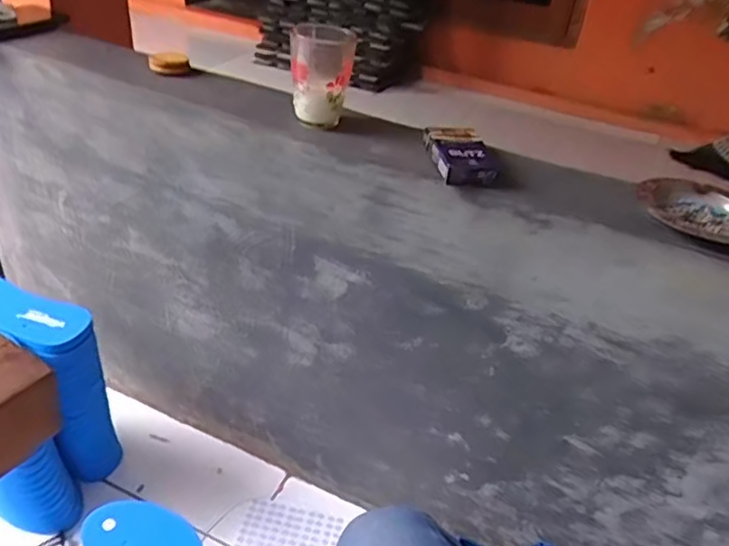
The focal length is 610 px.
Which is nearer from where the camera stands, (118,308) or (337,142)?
(337,142)

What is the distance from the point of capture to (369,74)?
2.00m

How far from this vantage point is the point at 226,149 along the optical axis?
669mm

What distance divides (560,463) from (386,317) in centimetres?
25.0

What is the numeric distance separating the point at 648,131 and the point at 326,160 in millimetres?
1679

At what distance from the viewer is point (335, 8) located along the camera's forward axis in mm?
1961

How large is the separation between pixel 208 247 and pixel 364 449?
1.089 ft

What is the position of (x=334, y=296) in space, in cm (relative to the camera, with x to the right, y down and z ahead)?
(-3.5, 2.8, 70.9)

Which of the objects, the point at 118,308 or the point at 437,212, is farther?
the point at 118,308

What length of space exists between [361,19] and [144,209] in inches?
54.88

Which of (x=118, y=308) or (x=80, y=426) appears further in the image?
(x=118, y=308)

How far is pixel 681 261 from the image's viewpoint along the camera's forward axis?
512 mm

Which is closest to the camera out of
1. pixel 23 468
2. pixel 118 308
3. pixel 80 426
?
pixel 23 468

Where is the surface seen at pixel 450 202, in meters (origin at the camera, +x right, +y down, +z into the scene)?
(0.083, -0.068, 0.587)

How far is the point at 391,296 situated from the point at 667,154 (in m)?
1.44

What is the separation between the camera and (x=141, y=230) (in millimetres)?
793

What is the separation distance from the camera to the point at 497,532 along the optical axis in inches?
30.26

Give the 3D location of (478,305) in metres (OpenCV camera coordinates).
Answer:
(0.115, 0.033, 0.623)

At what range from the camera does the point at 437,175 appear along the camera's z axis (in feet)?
1.91

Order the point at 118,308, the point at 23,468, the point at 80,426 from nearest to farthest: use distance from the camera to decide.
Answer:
the point at 23,468, the point at 80,426, the point at 118,308

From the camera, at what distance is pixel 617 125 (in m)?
1.94

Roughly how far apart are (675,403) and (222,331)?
544 millimetres

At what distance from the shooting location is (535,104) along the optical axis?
194.4 centimetres
